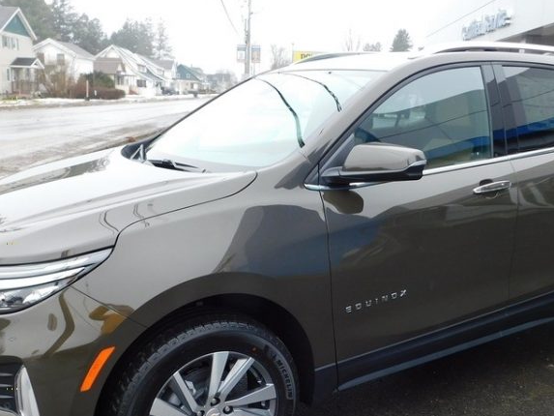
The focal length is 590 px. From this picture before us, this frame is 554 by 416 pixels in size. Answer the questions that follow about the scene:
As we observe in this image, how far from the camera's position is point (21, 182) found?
9.69 ft

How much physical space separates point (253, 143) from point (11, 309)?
147cm

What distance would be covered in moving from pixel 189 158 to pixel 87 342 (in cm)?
134

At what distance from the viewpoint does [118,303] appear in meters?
2.06

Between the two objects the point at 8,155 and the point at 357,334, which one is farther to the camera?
the point at 8,155

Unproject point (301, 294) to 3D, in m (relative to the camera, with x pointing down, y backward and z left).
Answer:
(0.37, -2.45, -0.10)

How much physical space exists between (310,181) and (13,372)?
1.38 metres

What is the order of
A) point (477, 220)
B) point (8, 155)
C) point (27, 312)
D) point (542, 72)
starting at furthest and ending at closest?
point (8, 155)
point (542, 72)
point (477, 220)
point (27, 312)

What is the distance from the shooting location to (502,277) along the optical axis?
3.13 metres

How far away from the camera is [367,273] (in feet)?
8.59

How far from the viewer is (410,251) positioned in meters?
2.74

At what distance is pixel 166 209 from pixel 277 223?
1.49 feet

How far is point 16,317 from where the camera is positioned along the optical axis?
6.50 feet

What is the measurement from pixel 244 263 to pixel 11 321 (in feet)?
2.82

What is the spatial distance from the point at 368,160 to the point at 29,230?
4.50 feet

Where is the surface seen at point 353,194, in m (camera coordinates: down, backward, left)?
(-0.06, -2.59, -0.34)

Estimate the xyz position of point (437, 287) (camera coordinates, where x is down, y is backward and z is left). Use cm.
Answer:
(40, -287, -79)

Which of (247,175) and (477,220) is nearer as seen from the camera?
(247,175)

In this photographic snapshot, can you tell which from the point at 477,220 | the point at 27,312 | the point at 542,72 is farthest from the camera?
the point at 542,72

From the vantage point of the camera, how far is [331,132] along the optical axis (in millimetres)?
2660

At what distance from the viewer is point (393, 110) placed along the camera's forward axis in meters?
2.86

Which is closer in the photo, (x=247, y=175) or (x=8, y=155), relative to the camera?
(x=247, y=175)

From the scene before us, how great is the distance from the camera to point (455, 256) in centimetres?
291
